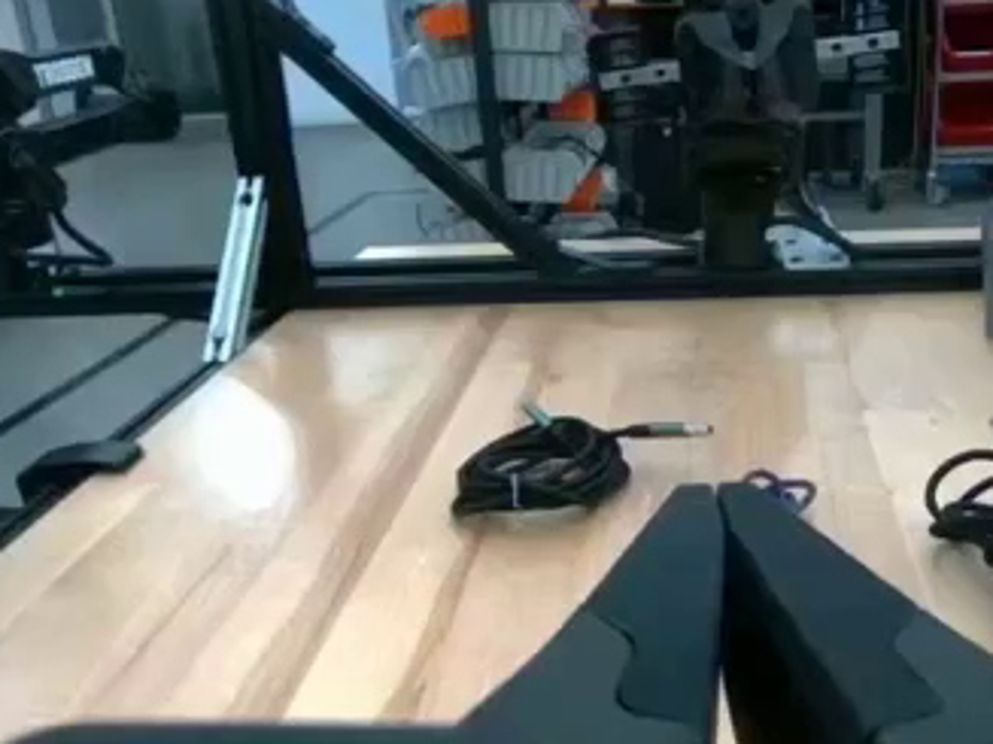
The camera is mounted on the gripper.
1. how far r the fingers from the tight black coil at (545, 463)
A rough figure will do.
around 35cm
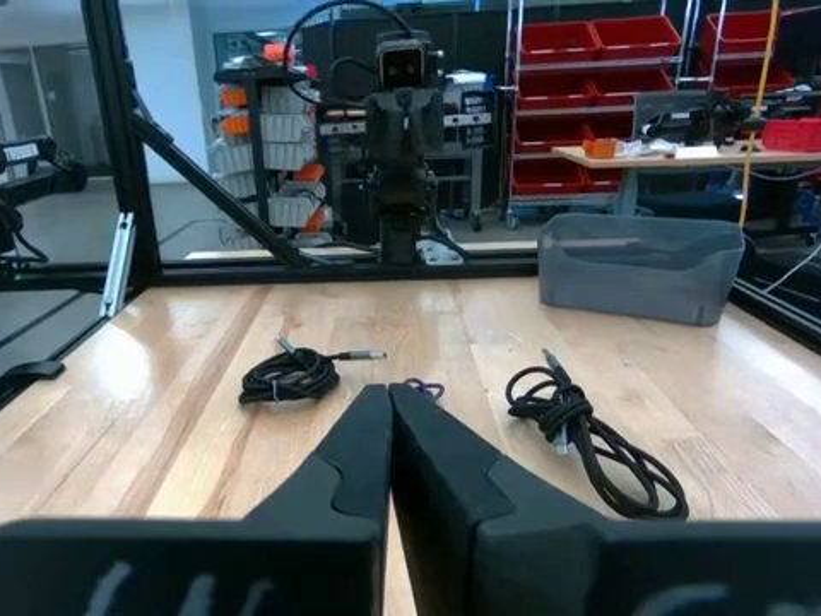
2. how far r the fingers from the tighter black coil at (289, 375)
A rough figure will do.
around 36cm
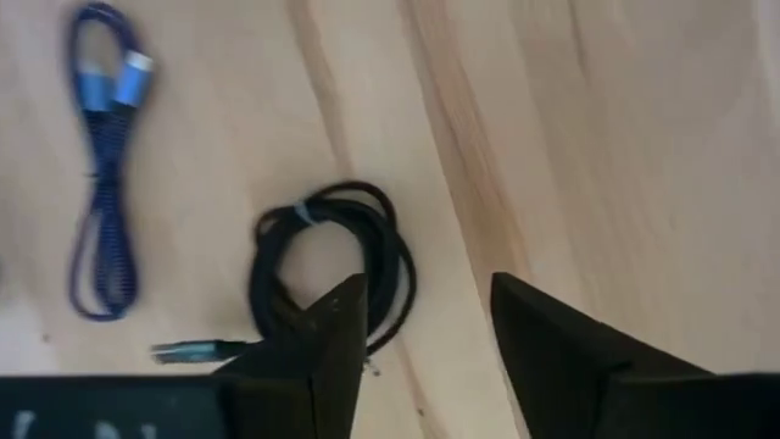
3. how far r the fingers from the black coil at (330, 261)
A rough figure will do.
around 10cm
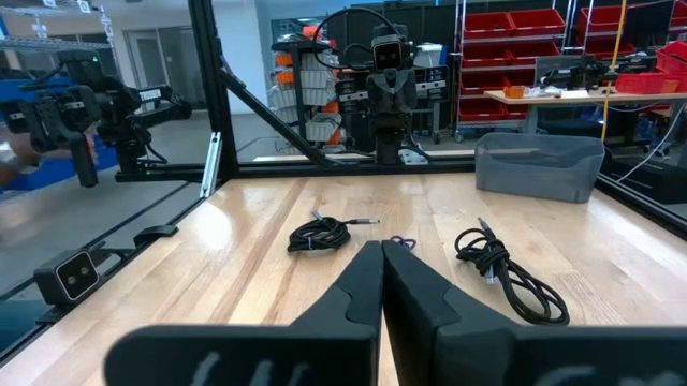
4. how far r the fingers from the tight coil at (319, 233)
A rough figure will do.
around 36cm
